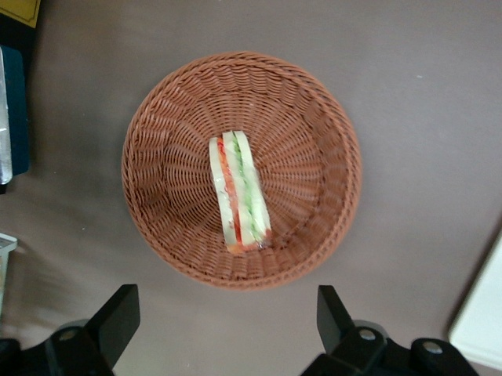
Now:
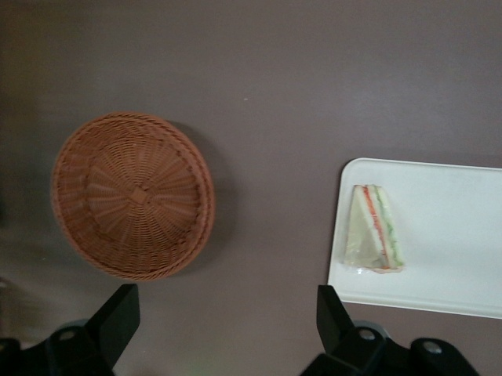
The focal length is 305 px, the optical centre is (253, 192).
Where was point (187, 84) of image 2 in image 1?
[345, 36]
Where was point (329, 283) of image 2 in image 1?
[449, 331]
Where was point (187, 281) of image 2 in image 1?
[268, 294]
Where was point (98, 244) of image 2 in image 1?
[168, 228]
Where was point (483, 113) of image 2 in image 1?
out of view
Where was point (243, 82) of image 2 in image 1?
[424, 52]
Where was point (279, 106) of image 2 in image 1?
[462, 97]
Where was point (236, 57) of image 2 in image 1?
[426, 14]
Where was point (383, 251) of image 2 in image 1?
out of view
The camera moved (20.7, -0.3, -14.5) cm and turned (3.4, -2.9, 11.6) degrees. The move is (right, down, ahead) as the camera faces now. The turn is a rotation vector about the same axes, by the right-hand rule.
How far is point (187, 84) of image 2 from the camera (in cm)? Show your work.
In image 1: (345, 36)
Lens distortion: small
With the camera's turn undone = (345, 36) rotated by (-3.4, 2.9, -11.6) degrees = (328, 40)
Disparity in x = 328 − 187 = 141 px
Pixels from centre = 328 − 253 = 75 px
Depth = (focal length × move right − pixels from centre × move ahead) / disparity = (305 × 20.7 − 75 × (-14.5)) / 141 = (6313.5 − (-1087.5)) / 141 = 7401 / 141 = 52.5 cm
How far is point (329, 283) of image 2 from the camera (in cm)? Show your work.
In image 1: (449, 331)
Lens distortion: small
With the camera's turn undone = (449, 331) rotated by (-3.4, 2.9, -11.6) degrees = (505, 312)
Disparity in x = 505 − 329 = 176 px
Pixels from centre = 505 − 253 = 252 px
Depth = (focal length × move right − pixels from centre × move ahead) / disparity = (305 × 20.7 − 252 × (-14.5)) / 176 = (6313.5 − (-3654)) / 176 = 9967.5 / 176 = 56.6 cm
